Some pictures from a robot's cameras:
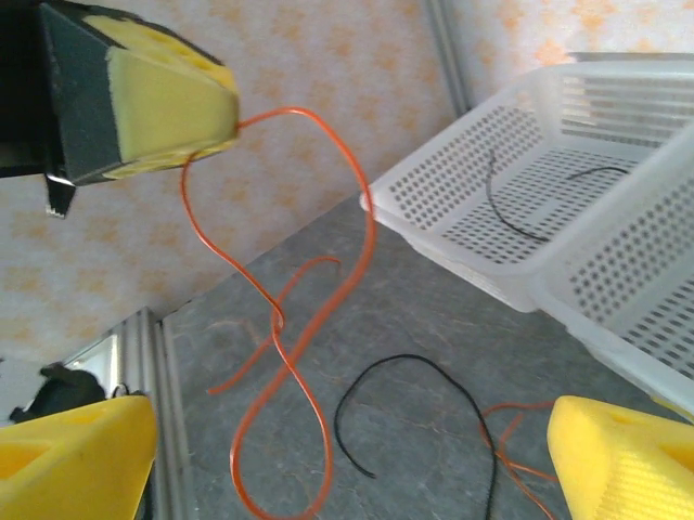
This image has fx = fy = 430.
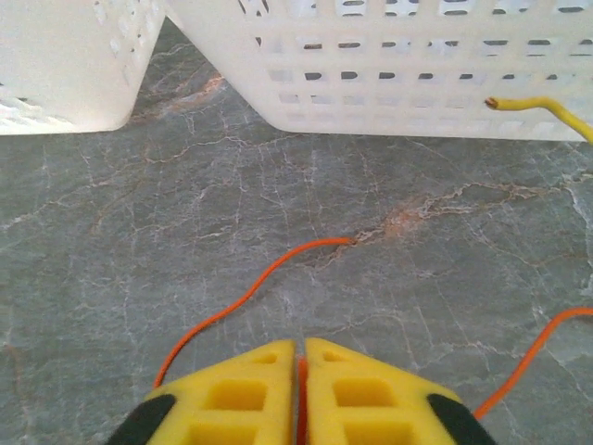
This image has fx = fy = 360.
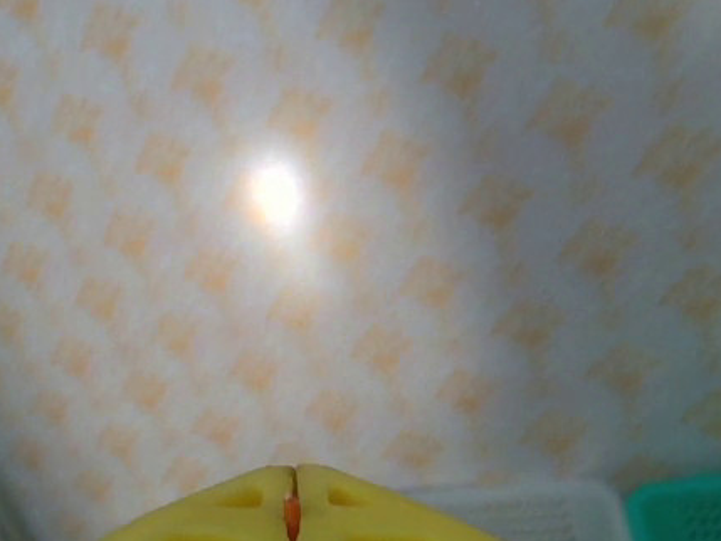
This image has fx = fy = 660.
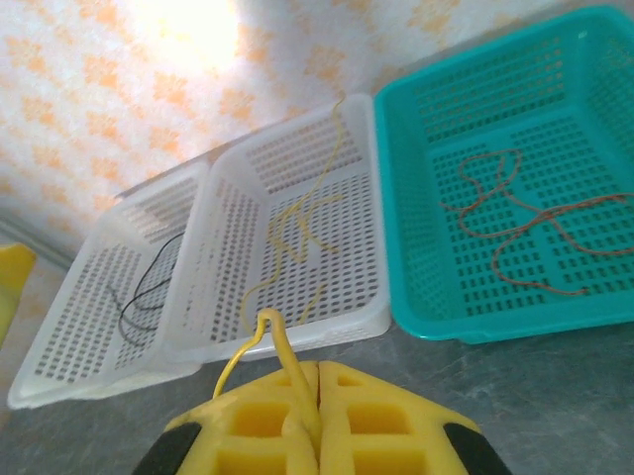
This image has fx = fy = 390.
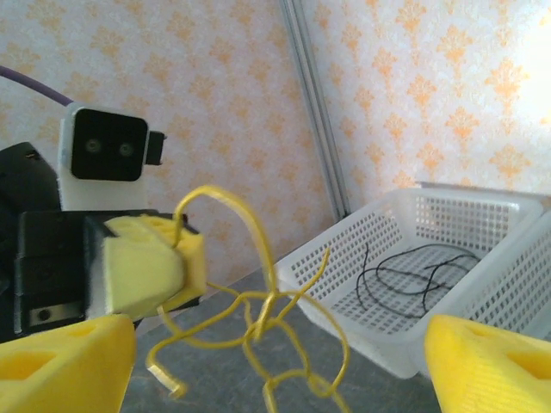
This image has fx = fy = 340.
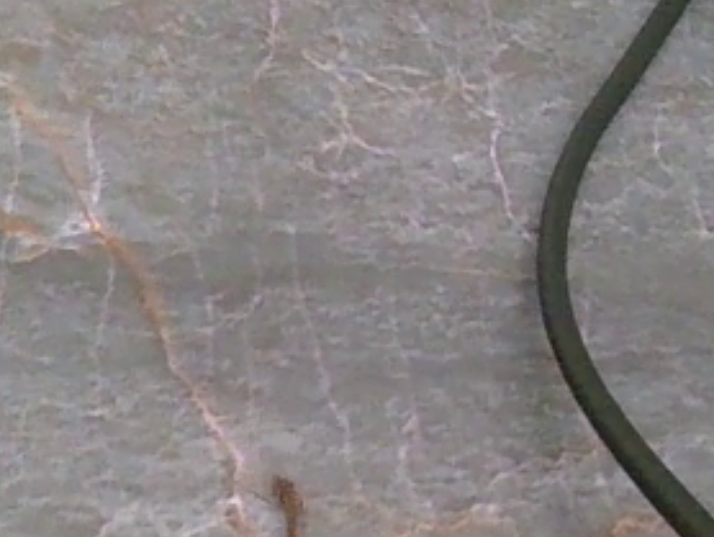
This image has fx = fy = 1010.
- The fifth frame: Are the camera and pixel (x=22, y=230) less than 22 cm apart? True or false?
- true
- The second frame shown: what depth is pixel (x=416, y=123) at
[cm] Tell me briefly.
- Around 12.7 cm.
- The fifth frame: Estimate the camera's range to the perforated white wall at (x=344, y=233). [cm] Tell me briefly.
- 60.1 cm or so.
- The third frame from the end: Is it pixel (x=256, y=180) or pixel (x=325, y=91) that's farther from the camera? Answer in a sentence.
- Pixel (x=256, y=180) is the farther one.
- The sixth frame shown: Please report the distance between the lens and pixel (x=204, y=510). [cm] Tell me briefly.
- About 10.2 cm from the camera.
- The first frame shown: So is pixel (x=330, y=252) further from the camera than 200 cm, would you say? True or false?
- false
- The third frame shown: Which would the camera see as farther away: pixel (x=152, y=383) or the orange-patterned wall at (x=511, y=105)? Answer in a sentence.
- It's pixel (x=152, y=383).
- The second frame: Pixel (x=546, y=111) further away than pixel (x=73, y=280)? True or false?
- false
